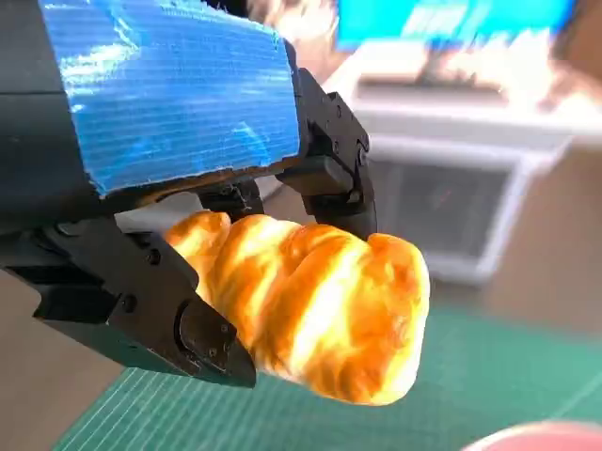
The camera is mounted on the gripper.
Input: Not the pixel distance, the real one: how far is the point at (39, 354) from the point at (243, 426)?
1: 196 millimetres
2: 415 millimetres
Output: 1: 196 millimetres
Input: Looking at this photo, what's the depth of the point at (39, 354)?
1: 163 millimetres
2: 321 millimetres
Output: 2: 321 millimetres
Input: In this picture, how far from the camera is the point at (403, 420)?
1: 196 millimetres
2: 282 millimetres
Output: 2: 282 millimetres
